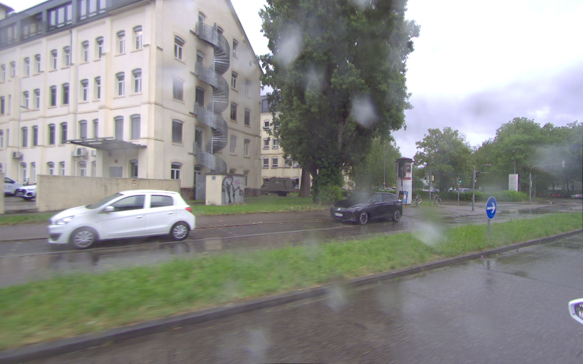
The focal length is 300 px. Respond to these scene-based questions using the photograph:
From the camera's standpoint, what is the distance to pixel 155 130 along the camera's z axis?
976 inches

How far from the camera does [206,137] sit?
3096cm

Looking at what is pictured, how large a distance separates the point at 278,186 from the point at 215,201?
3031 cm

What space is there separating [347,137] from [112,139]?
17746 mm

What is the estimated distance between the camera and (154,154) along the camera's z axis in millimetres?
24625

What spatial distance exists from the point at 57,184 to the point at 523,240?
807 inches

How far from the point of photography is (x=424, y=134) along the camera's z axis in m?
46.9

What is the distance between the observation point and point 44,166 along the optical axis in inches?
1206

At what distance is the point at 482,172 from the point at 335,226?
7381mm

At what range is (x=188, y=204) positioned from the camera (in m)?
9.38

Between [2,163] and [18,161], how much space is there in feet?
11.0

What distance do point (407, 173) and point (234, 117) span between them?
2078cm

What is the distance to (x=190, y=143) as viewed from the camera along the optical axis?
28949 millimetres

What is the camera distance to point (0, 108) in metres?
34.9

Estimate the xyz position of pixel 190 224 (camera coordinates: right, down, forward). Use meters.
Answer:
(-3.28, 1.23, 9.49)

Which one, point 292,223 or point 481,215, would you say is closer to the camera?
point 481,215

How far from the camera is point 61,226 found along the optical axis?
7.50 m

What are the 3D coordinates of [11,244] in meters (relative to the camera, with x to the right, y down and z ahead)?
(-7.24, 1.48, 7.67)

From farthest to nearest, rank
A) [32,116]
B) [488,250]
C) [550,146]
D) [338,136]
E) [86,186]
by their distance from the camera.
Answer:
[550,146] → [32,116] → [338,136] → [86,186] → [488,250]

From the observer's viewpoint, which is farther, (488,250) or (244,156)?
(244,156)

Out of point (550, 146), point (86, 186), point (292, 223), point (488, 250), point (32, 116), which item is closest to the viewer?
point (488, 250)

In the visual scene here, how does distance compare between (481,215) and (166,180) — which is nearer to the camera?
(481,215)

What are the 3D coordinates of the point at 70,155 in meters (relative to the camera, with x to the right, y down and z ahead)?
(-21.24, -2.65, 28.46)
